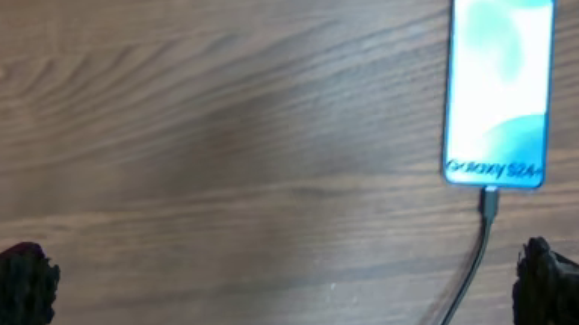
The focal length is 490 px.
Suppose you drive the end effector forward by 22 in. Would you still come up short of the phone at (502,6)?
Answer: no
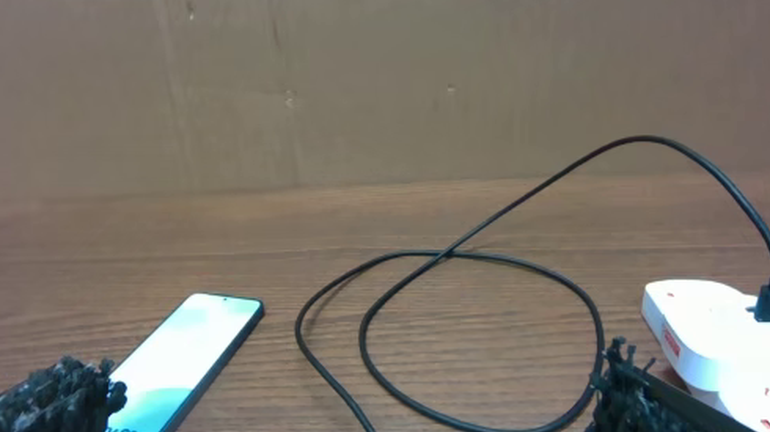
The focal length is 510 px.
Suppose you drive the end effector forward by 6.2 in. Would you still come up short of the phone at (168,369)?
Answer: yes
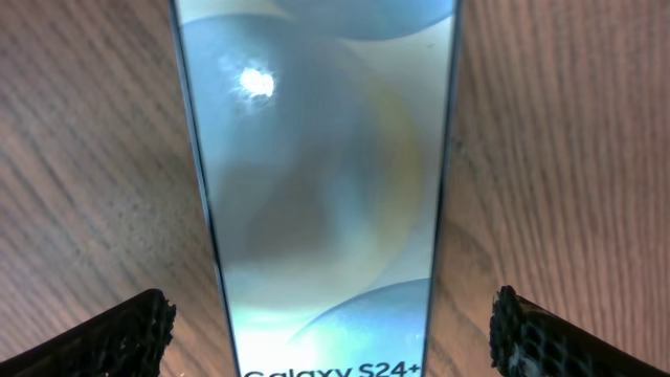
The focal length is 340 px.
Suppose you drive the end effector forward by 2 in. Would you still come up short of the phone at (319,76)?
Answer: no
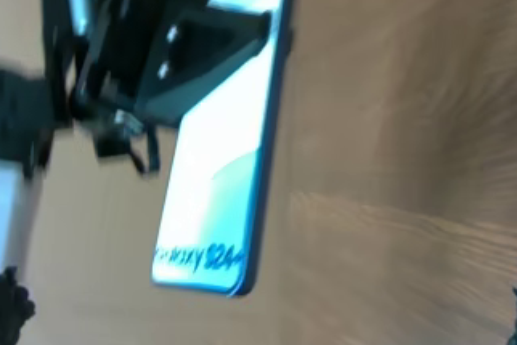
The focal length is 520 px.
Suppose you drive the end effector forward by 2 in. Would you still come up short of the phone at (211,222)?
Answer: yes
